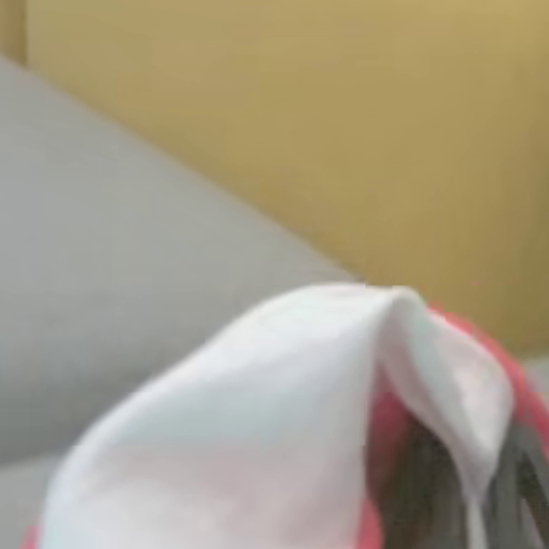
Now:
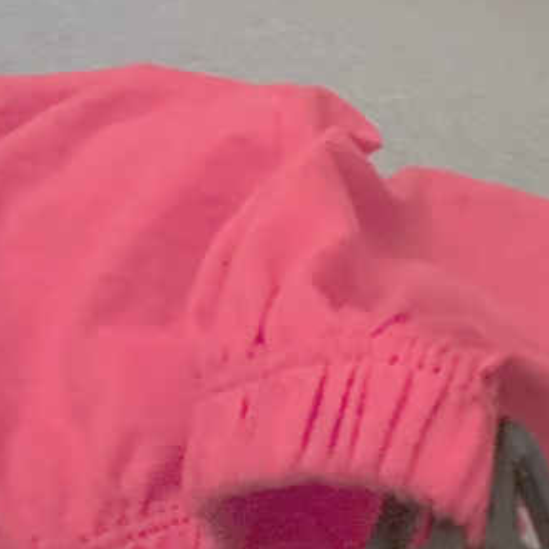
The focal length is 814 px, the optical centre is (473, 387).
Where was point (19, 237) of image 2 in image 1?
out of view
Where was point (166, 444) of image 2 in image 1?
out of view
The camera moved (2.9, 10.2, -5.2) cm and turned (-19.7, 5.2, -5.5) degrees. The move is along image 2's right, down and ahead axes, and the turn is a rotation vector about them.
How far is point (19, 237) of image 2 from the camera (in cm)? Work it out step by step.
Same point in image 1: out of view, so can't triangulate
Depth ≈ 18.3 cm
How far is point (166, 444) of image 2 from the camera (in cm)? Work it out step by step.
Same point in image 1: out of view, so can't triangulate
Depth ≈ 15.6 cm
